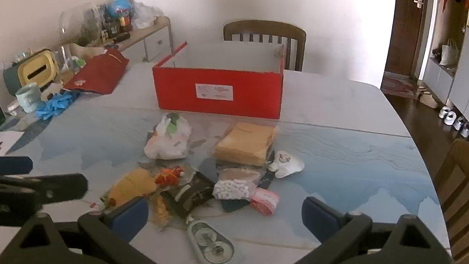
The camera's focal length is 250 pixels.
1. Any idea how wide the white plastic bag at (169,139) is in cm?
About 6.4 cm
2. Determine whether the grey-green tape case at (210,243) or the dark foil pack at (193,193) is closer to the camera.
The grey-green tape case
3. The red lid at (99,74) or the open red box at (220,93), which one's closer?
The open red box
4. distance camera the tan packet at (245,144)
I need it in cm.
About 42.6 cm
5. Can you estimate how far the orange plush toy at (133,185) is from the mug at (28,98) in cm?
About 57.2 cm
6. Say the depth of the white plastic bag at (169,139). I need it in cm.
About 41.6 cm
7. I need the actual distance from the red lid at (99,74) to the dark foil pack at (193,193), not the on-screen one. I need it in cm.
About 58.3 cm
